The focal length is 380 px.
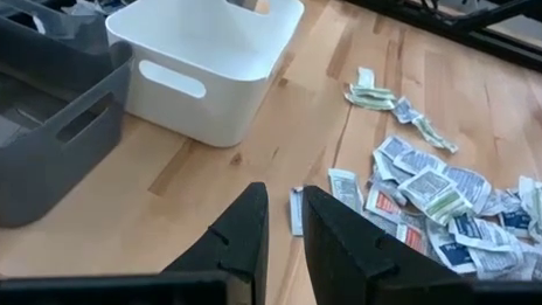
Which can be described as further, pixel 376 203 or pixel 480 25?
pixel 480 25

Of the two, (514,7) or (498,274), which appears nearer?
(498,274)

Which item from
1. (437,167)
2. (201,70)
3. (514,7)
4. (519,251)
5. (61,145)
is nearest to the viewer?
(61,145)

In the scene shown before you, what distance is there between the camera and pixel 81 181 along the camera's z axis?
0.29 meters

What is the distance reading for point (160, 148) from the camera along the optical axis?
0.33 metres

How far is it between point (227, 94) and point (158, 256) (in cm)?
13.2

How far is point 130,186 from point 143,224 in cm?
3.7

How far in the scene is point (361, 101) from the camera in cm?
46.2

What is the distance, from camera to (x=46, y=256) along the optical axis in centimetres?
24.2

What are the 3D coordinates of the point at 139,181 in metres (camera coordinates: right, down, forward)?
(-0.106, 0.023, 0.301)

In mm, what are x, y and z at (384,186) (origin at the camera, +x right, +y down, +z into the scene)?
(105, 31, 359)

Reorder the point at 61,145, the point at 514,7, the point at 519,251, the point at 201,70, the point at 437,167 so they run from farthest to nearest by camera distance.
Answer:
the point at 514,7
the point at 437,167
the point at 519,251
the point at 201,70
the point at 61,145

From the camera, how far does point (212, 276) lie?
0.122ft

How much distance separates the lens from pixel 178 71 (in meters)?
0.29

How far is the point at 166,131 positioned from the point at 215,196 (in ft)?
0.28

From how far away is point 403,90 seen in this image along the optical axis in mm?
511

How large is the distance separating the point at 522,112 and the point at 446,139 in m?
0.19

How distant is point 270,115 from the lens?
0.40 metres

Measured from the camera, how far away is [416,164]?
1.290 ft

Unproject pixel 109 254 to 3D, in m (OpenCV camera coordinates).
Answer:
(-0.110, 0.069, 0.255)

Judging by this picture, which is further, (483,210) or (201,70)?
(483,210)

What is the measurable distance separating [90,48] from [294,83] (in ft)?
0.76

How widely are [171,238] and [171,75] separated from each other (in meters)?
0.13
